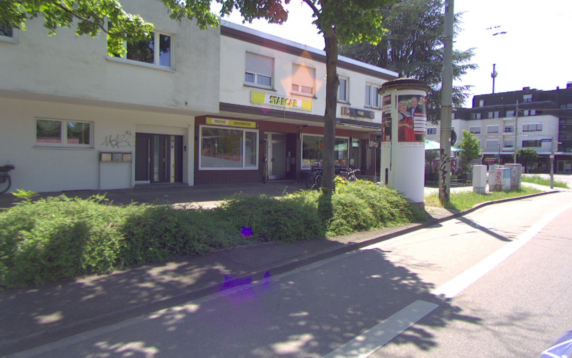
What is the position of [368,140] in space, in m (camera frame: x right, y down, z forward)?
(5.60, -2.53, 26.18)

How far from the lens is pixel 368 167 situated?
2623 centimetres

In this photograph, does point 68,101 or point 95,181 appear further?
point 95,181

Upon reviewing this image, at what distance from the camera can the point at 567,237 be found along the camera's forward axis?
884 cm

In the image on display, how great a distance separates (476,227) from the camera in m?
10.1

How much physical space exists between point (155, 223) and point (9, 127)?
944cm

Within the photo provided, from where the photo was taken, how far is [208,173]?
1724 cm

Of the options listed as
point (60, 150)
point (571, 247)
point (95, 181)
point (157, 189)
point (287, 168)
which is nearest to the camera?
point (571, 247)

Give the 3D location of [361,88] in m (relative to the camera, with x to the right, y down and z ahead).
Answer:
(4.31, -5.02, 21.95)

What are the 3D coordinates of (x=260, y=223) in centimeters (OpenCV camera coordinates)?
(-50, 82, 722)

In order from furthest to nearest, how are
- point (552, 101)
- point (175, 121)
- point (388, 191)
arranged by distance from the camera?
point (552, 101) → point (175, 121) → point (388, 191)

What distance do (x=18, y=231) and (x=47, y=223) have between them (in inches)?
16.6

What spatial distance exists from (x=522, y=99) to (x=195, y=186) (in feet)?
259

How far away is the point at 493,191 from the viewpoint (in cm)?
2017

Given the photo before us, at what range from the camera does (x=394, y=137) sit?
1251cm

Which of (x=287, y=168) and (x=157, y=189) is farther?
(x=287, y=168)

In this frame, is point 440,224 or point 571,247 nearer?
point 571,247

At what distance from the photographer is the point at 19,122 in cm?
1177

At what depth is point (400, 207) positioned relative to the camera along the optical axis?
1035 cm

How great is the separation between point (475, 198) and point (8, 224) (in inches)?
638

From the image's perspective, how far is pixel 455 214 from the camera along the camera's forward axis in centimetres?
1218

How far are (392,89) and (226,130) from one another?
11.2 metres

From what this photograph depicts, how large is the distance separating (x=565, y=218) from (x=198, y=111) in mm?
12744
